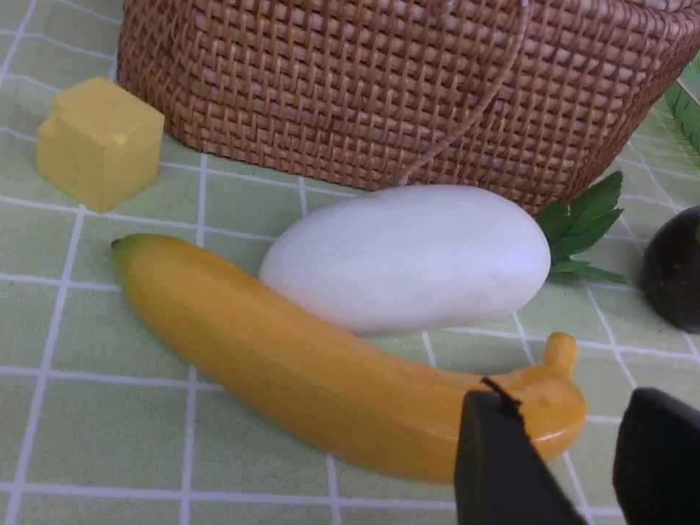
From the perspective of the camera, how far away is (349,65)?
0.960 feet

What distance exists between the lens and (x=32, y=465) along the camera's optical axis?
198 millimetres

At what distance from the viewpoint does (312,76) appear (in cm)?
29.6

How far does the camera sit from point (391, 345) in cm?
28.0

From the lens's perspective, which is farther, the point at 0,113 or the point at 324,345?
the point at 0,113

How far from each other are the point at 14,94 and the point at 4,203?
77mm

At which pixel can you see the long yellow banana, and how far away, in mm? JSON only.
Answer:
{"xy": [312, 372], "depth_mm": 213}

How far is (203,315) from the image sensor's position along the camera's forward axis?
0.732 ft

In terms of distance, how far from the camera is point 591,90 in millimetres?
304

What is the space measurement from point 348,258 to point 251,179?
0.330ft

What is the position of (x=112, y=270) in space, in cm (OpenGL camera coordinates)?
(-9.5, -0.3, -25.9)

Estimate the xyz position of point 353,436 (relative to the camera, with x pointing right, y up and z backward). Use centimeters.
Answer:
(0.1, -5.7, -21.4)

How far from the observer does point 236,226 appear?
29.8 centimetres

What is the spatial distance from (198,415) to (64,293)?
0.233ft

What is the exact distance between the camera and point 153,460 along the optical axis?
0.694 ft

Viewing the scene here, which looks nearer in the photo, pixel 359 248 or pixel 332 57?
pixel 359 248

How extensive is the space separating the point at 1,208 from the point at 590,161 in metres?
0.272
